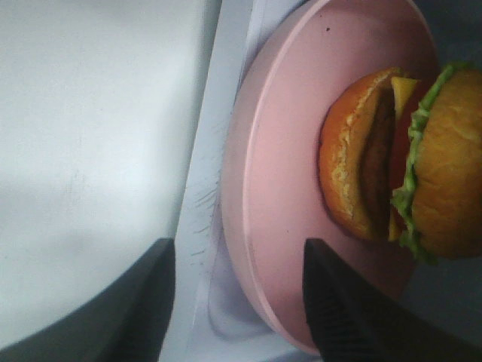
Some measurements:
> from the fingertips, is the plate at (294, 112) under 5.9 cm away
1. Yes 2. No
2
> The burger at (399, 166) — how far ahead of the fingertips along the approach axis?
1. 5.9 cm 2. 8.8 cm 3. 13.1 cm 4. 3.9 cm
2
> Could you work out how far sideways the hand must move to line up with the burger at (399, 166)?
1. left: 8.7 cm 2. right: 8.7 cm
2
